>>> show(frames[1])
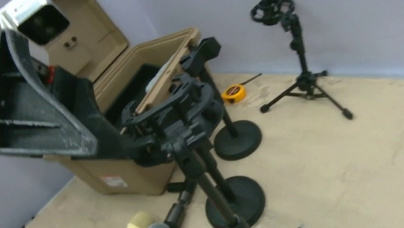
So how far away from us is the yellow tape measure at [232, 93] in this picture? Depth: 22.4 inches.
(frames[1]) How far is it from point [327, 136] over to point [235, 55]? 12.2 inches
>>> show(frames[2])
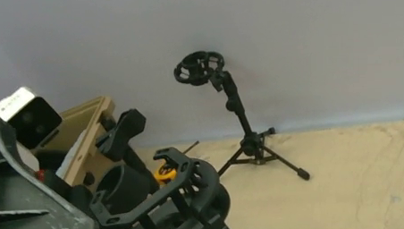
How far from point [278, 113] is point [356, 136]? Best guess: 6.0 inches.
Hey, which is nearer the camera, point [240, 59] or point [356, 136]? The nearer one is point [356, 136].
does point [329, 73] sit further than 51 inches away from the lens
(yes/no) No.
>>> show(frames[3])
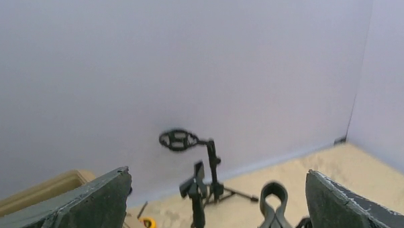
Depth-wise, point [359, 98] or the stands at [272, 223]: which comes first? The stands at [272, 223] is nearer the lens.
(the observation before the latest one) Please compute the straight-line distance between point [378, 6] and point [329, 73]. Somewhere around 5.4 inches.
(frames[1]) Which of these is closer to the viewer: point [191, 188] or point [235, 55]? Should be point [191, 188].
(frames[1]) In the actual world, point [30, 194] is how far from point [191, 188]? It comes to 21.6 inches.
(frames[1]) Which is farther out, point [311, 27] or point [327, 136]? The farther one is point [311, 27].
